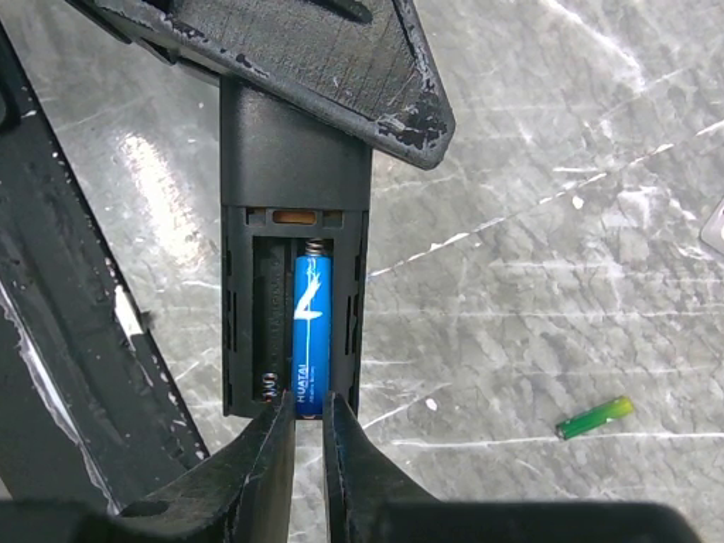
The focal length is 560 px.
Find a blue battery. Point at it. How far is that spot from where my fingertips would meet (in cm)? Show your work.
Where the fingertips would meet: pixel (307, 405), depth ≈ 14.9 cm
Blue battery: pixel (311, 333), depth ≈ 15.3 cm
Ahead = object depth - fingertip depth = 15.3 - 14.9 = 0.4 cm
Right of the fingertips ≈ 0.1 cm
Down from the fingertips ≈ -1.9 cm
Total distance = √(ahead² + right² + down²) = √(0.4² + 0.1² + (-1.9)²) = 1.9 cm
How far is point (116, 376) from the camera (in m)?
0.326
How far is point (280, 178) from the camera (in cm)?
14.1
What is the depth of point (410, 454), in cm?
33.6
